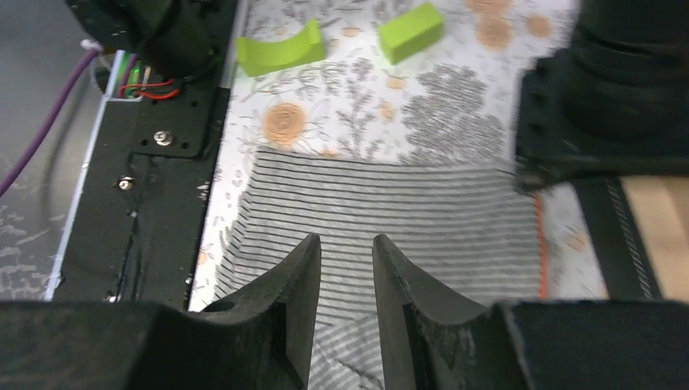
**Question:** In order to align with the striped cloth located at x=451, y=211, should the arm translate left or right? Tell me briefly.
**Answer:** I'm going with right.

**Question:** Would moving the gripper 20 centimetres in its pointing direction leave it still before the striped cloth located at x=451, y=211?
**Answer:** No.

